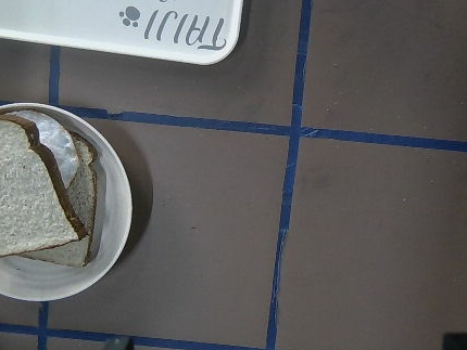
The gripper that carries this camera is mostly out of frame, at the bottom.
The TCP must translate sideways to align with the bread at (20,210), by 23 cm left.
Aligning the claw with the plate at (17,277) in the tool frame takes 25 cm left and 10 cm down.
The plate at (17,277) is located 45 cm from the end effector's fingertips.
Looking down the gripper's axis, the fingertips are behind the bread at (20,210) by 32 cm.
